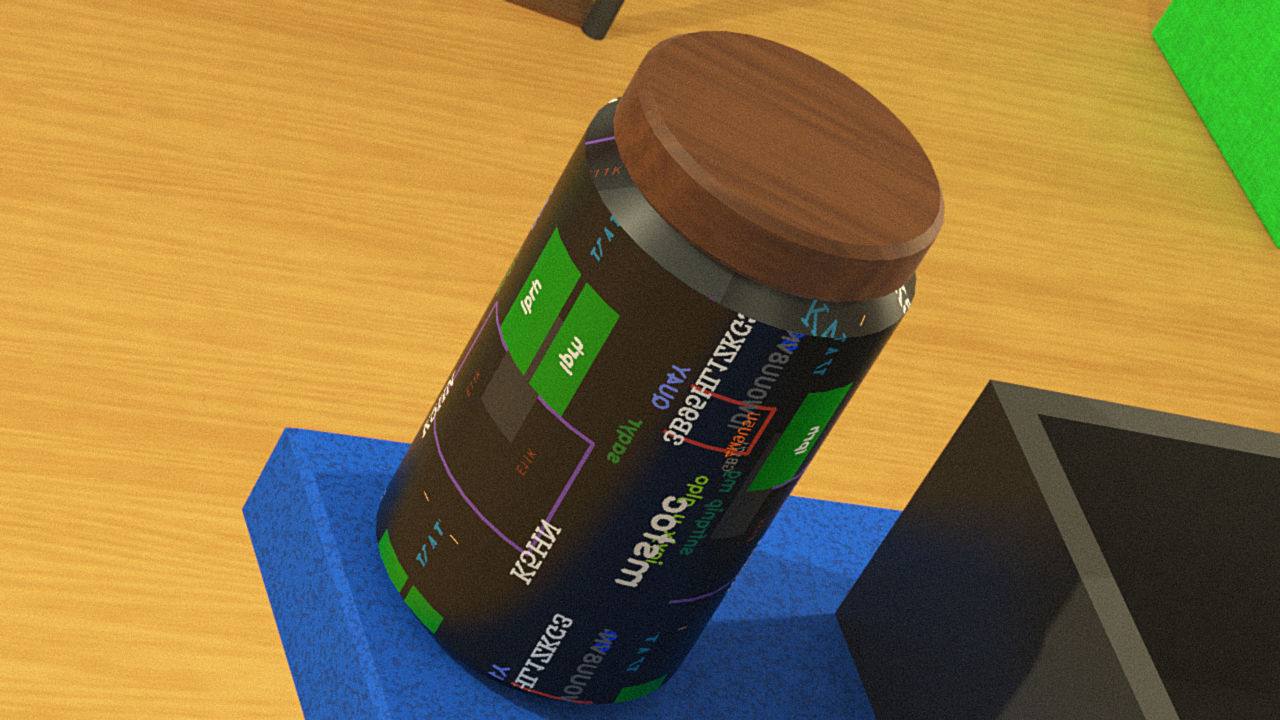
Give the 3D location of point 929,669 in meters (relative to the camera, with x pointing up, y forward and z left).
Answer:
(-0.068, 0.858, -0.064)

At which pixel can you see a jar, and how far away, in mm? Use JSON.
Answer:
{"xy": [658, 367], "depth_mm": 769}

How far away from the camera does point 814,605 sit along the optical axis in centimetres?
89.5

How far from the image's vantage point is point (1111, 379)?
2789 millimetres

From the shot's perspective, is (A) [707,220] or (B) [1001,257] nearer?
(A) [707,220]

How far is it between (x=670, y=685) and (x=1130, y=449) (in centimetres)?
11.6

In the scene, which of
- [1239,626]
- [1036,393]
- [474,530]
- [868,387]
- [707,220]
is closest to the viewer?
[707,220]

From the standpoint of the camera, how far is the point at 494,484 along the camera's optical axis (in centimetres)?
79.9

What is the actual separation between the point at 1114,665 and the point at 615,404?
0.384 feet

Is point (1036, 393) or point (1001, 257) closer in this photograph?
point (1036, 393)

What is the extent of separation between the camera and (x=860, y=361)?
0.781 meters

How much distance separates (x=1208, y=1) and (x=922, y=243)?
2433mm

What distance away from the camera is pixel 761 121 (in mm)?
776

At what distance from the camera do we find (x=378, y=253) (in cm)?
250.6

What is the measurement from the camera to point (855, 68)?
2.961 meters

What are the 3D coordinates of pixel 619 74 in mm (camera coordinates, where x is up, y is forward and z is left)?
(205, 2802, 15)

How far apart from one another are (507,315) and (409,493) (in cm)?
5.1

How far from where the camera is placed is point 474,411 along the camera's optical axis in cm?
80.2
